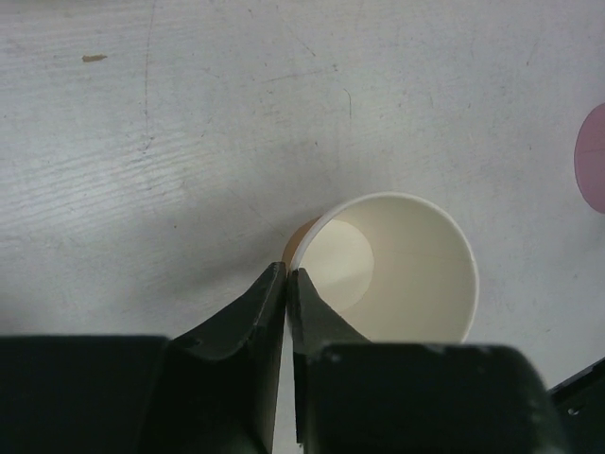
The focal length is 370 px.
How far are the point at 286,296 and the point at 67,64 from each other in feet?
0.63

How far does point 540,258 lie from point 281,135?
0.25m

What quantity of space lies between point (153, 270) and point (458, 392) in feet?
0.72

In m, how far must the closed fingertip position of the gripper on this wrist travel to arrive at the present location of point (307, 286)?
0.03

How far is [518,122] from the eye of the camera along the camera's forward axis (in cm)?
30.7

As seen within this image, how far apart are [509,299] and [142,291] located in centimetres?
29.3

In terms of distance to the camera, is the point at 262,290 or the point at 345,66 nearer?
the point at 262,290

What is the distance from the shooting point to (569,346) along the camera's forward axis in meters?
0.35

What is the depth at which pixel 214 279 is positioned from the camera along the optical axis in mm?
236

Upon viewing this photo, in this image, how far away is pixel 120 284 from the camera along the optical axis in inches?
8.62

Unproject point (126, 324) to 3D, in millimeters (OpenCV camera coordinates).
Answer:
(-105, 56, 222)

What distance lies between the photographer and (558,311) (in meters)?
0.34

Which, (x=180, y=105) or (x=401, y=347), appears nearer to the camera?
(x=401, y=347)

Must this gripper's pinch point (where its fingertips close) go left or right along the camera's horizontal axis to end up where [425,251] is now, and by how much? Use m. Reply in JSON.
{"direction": "right", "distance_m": 0.068}

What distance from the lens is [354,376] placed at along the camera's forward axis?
0.03 m

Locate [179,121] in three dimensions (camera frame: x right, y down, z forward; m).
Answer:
(-0.073, -0.066, 0.223)

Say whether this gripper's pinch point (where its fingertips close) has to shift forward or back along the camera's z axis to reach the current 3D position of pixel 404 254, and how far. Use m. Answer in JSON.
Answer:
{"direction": "forward", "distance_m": 0.054}

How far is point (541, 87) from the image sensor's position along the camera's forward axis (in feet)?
1.02

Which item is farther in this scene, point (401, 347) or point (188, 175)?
point (188, 175)

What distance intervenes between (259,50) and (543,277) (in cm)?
30.3

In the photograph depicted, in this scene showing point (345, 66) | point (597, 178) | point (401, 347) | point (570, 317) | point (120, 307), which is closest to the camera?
point (401, 347)

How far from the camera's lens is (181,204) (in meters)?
0.23

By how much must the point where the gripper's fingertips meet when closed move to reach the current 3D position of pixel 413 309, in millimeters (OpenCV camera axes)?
(64, 24, 44)

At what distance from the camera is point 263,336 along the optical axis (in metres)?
0.08

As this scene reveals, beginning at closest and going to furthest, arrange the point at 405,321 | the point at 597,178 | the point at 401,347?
the point at 401,347 < the point at 405,321 < the point at 597,178

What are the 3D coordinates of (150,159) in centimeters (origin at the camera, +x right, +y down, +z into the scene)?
(-8.9, -4.3, 21.9)

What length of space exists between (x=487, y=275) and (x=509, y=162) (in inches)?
3.78
